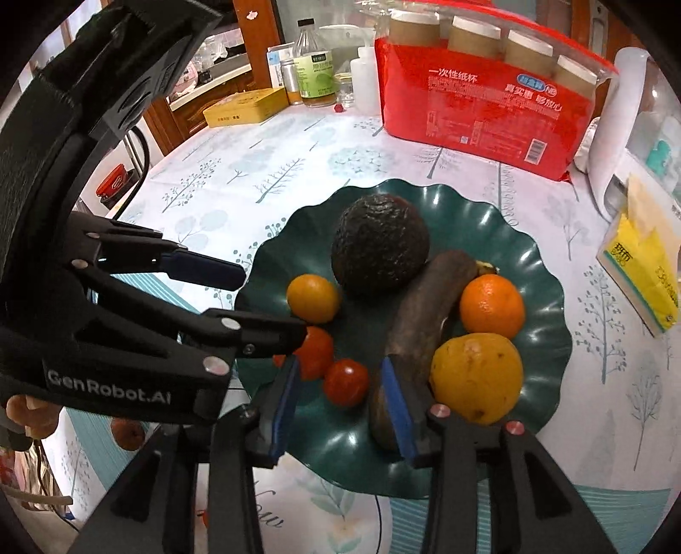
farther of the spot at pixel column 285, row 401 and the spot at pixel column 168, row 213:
spot at pixel column 168, row 213
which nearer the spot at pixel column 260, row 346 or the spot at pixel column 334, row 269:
spot at pixel column 260, row 346
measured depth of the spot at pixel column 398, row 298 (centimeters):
15.4
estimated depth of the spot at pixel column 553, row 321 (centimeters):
13.9
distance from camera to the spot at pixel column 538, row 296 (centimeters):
15.4
